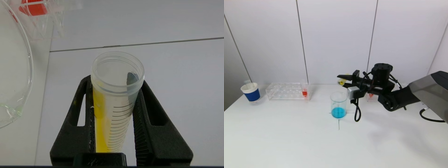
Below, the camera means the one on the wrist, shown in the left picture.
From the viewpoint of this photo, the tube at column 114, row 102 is 100 millimetres away.
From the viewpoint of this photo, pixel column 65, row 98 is 353 millimetres away.
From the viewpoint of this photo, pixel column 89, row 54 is 394 millimetres away.
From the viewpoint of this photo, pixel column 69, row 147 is 69 millimetres away.
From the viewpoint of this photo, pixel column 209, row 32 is 399 millimetres away.
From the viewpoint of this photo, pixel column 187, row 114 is 333 millimetres away.
